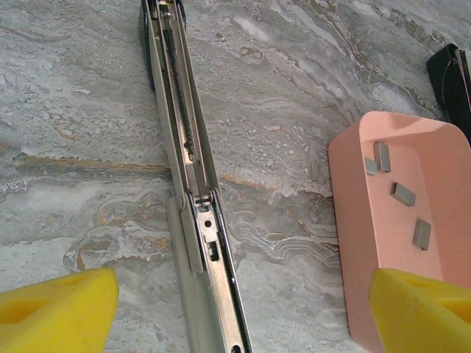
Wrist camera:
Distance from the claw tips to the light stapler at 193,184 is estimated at 8.7 cm.
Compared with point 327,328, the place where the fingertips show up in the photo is higher.
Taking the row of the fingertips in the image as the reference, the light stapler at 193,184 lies above it.
